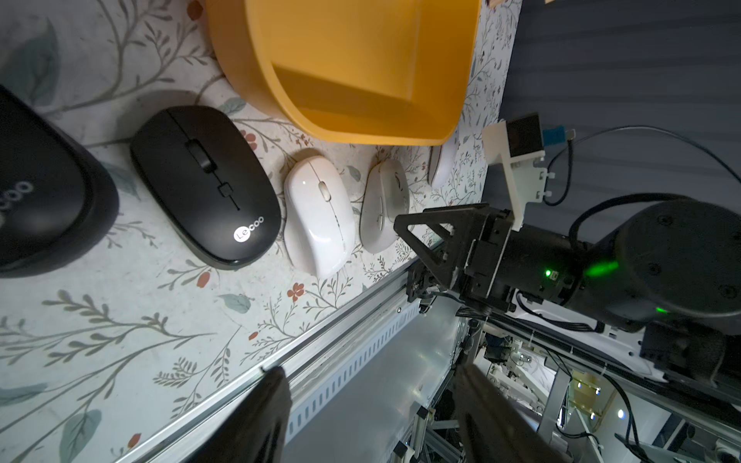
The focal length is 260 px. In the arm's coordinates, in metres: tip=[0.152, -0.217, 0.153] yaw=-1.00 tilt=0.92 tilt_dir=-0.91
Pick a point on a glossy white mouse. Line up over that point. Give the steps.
Glossy white mouse: pixel (320, 222)
Going straight down, the gripper lands at: (214, 268)
Error right in the image ~ 0.075 m
Error up in the image ~ 0.010 m
Image right, in the arm's axes = (cos(yaw), sin(yaw)) = (cos(-1.00), sin(-1.00)) = (0.540, -0.841)
Image up, in the arm's axes = (-sin(yaw), cos(yaw)) = (0.841, 0.540)
Move = error right * image right + error up * image up = 0.075 * (0.540, -0.841) + 0.010 * (0.841, 0.540) = (0.049, -0.058) m
Goal = tip + move = (0.152, -0.217) + (0.049, -0.058) = (0.201, -0.275) m
Distance to move = sqrt(0.049**2 + (-0.058)**2) = 0.076 m
Lined up before the move (within 0.02 m)? 0.076 >= 0.02, so no
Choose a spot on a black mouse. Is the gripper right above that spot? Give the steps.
Black mouse: pixel (197, 163)
Going straight down, the gripper lands at: (214, 268)
Error right in the image ~ 0.001 m
Error up in the image ~ 0.062 m
Image right, in the arm's axes = (cos(yaw), sin(yaw)) = (cos(-1.00), sin(-1.00)) = (0.540, -0.841)
Image up, in the arm's axes = (-sin(yaw), cos(yaw)) = (0.841, 0.540)
Move = error right * image right + error up * image up = 0.001 * (0.540, -0.841) + 0.062 * (0.841, 0.540) = (0.053, 0.033) m
Goal = tip + move = (0.152, -0.217) + (0.053, 0.033) = (0.205, -0.184) m
Distance to move = sqrt(0.053**2 + 0.033**2) = 0.062 m
Lined up (within 0.02 m)? 0.062 >= 0.02, so no
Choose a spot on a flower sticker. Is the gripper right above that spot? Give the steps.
Flower sticker: pixel (294, 293)
Going straight down, the gripper lands at: (214, 268)
Error right in the image ~ 0.065 m
Error up in the image ~ -0.061 m
Image right, in the arm's axes = (cos(yaw), sin(yaw)) = (cos(-1.00), sin(-1.00)) = (0.540, -0.841)
Image up, in the arm's axes = (-sin(yaw), cos(yaw)) = (0.841, 0.540)
Move = error right * image right + error up * image up = 0.065 * (0.540, -0.841) + (-0.061) * (0.841, 0.540) = (-0.016, -0.088) m
Goal = tip + move = (0.152, -0.217) + (-0.016, -0.088) = (0.136, -0.305) m
Distance to move = sqrt((-0.016)**2 + (-0.088)**2) = 0.089 m
Lined up (within 0.02 m)? 0.089 >= 0.02, so no
